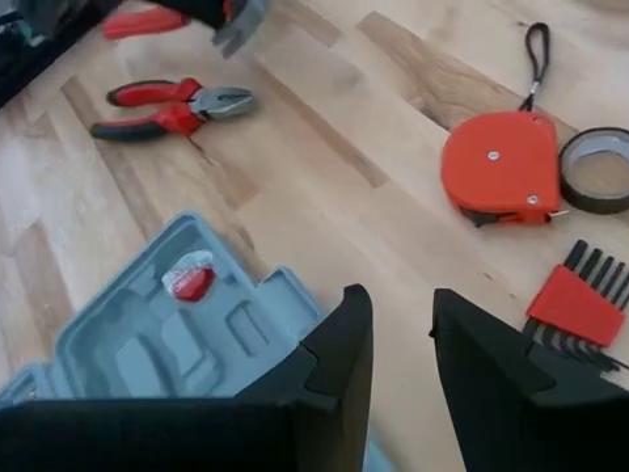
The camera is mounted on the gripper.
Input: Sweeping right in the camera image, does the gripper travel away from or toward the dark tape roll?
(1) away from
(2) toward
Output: (2)
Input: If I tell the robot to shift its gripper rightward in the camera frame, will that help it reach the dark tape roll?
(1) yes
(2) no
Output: (1)
